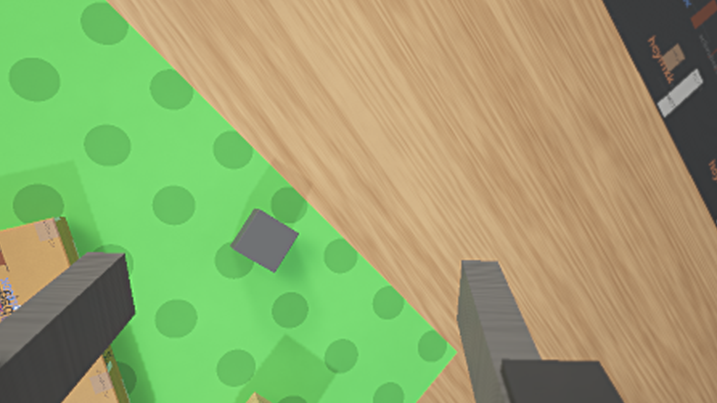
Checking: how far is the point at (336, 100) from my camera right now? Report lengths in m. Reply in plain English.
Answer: From the viewpoint of this photo, the point at (336, 100) is 0.384 m away.
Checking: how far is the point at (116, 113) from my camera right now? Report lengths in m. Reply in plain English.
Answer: From the viewpoint of this photo, the point at (116, 113) is 0.342 m away.
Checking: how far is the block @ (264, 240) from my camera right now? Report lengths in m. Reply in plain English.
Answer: From the viewpoint of this photo, the block @ (264, 240) is 0.338 m away.
